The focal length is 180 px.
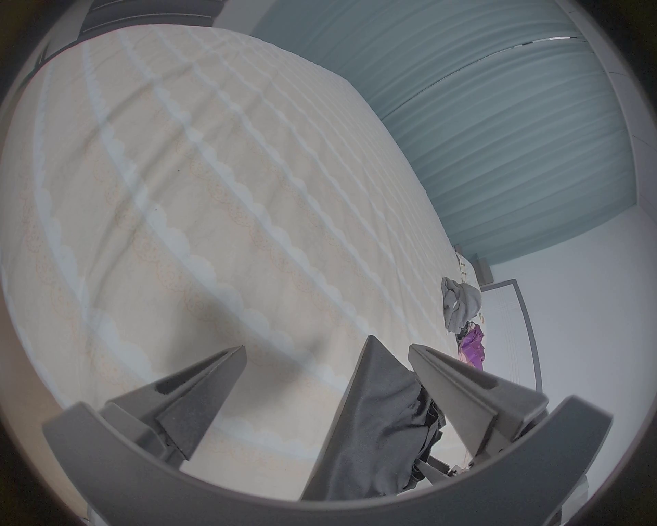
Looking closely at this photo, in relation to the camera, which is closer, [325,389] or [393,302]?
[325,389]

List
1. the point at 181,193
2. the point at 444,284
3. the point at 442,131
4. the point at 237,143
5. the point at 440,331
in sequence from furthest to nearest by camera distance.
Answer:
the point at 442,131, the point at 444,284, the point at 440,331, the point at 237,143, the point at 181,193

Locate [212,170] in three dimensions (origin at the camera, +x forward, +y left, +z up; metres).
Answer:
(0.136, 0.106, 0.087)

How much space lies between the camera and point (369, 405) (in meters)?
0.170

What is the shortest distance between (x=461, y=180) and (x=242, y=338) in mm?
1698

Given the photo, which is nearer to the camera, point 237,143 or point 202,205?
point 202,205

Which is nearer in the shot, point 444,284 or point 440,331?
point 440,331

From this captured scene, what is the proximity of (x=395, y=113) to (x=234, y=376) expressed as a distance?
1631 mm

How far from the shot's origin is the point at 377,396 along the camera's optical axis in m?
0.183

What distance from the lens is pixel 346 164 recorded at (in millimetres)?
317

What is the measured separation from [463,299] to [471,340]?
22.2 cm

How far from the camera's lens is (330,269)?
0.678 ft

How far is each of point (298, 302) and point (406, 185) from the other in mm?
685

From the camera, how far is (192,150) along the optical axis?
124 mm

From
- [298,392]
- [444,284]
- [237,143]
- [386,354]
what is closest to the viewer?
[298,392]

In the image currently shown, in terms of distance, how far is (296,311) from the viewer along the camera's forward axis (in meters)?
0.160

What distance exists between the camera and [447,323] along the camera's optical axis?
48.5 cm

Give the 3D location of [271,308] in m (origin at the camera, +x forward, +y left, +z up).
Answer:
(0.144, 0.047, -0.038)

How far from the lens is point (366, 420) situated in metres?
0.158

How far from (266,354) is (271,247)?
93 mm

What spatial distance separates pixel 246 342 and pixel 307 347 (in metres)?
0.058

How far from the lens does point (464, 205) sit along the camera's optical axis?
1251 mm

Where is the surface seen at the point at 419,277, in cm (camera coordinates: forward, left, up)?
(41.9, -23.4, -3.5)
